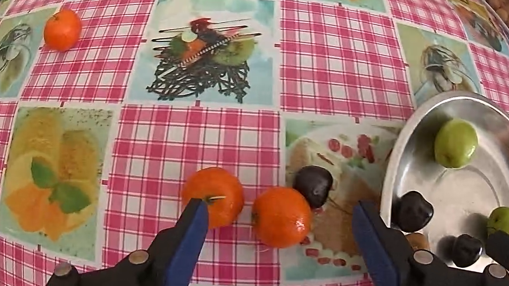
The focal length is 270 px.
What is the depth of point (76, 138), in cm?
16.9
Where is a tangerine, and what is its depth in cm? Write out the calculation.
Location: (280, 210)
Opposite edges: (252, 217), (311, 217)
Size in the image = 311 − 252 = 59 px
True size ≈ 3.3 cm
Depth = focal length × true size / size in the image = 270 × 3.3 / 59 = 15.1 cm
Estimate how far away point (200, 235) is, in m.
0.101
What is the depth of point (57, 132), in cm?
16.7
